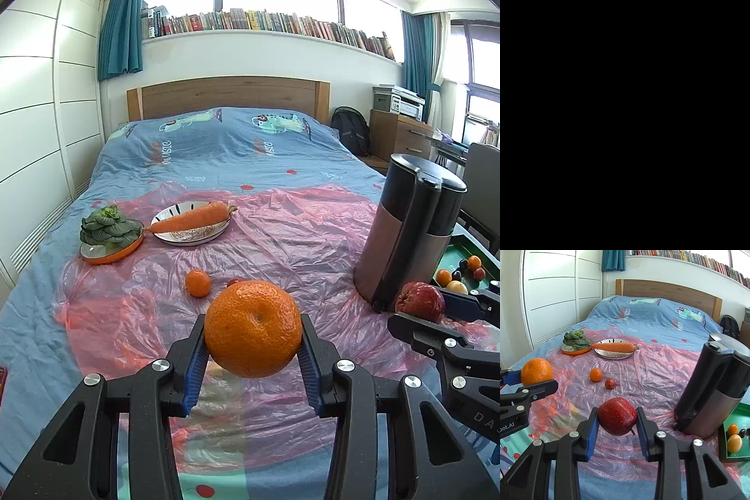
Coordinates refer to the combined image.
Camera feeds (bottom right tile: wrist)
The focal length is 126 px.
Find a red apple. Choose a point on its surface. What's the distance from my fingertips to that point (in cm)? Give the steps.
Where the fingertips would meet: pixel (618, 412), depth ~ 12.9 cm
Red apple: pixel (617, 416), depth ~ 9.9 cm
Forward = object depth - fingertip depth = 9.9 - 12.9 = -3.0 cm
Right of the fingertips ~ -0.1 cm
Down from the fingertips ~ -0.5 cm
Distance = sqrt(forward**2 + right**2 + down**2) = sqrt((-3.0)**2 + (-0.1)**2 + (-0.5)**2) = 3.0 cm
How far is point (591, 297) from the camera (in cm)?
150.6
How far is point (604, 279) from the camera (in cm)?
153.0
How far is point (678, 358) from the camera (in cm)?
52.3
